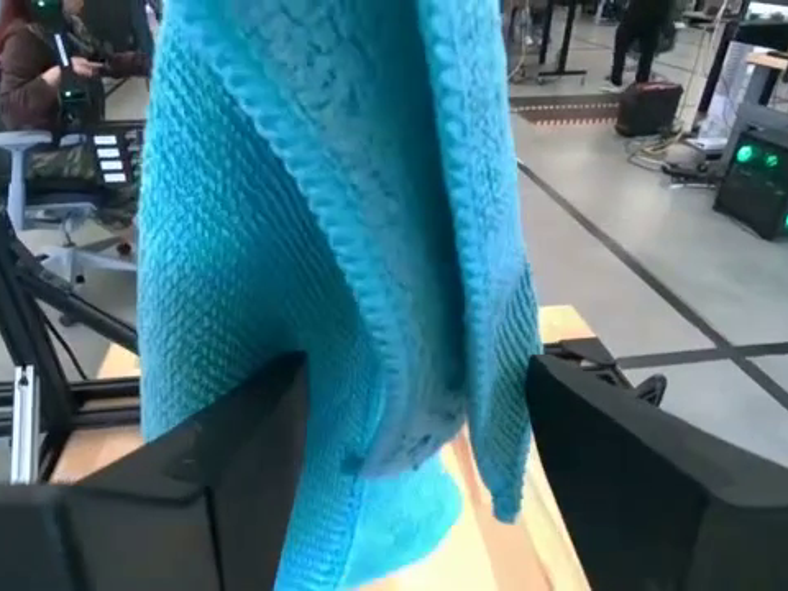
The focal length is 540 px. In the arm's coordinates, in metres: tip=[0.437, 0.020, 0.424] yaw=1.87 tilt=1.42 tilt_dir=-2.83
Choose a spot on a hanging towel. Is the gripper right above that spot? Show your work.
Hanging towel: pixel (342, 247)
Going straight down, the gripper lands at: (422, 384)
Error right in the picture ~ -0.014 m
Error up in the picture ~ -0.009 m, after correcting for the viewing angle (in raw pixels, the point is above the landing spot)
Picture right, in the arm's axes = (cos(yaw), sin(yaw)) = (cos(1.87), sin(1.87)) = (-0.295, 0.956)
Picture up, in the arm's axes = (-sin(yaw), cos(yaw)) = (-0.956, -0.295)
Move = error right * picture right + error up * picture up = -0.014 * (-0.295, 0.956) + (-0.009) * (-0.956, -0.295) = (0.013, -0.011) m
Target = tip + move = (0.437, 0.020) + (0.013, -0.011) = (0.450, 0.009) m
Length of the move = sqrt(0.013**2 + (-0.011)**2) = 0.017 m
Lined up (within 0.02 m)? 0.017 < 0.02, so yes
